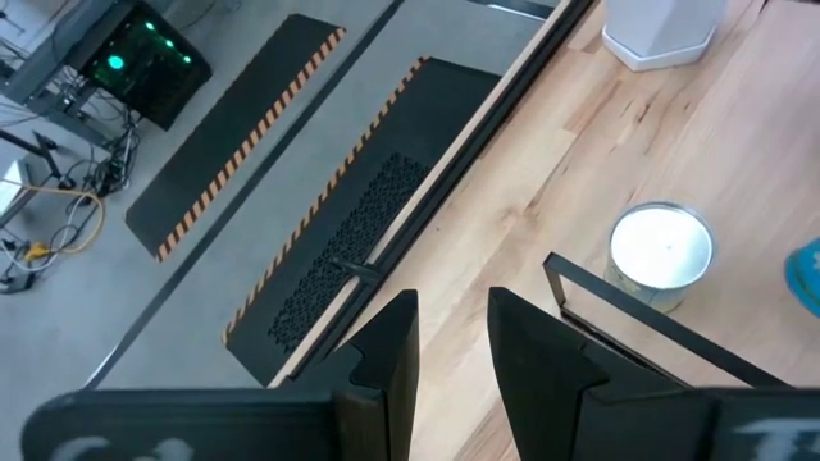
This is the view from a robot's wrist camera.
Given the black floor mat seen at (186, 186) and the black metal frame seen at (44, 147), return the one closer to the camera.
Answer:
It looks like the black floor mat is nearer.
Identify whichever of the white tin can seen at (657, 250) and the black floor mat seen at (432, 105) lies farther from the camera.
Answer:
The black floor mat is more distant.
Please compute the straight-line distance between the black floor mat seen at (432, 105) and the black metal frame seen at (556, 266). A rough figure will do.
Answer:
The distance is about 1582 millimeters.
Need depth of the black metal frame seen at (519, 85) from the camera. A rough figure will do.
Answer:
558 millimeters.
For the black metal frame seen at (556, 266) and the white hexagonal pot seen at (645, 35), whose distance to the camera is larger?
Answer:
the white hexagonal pot
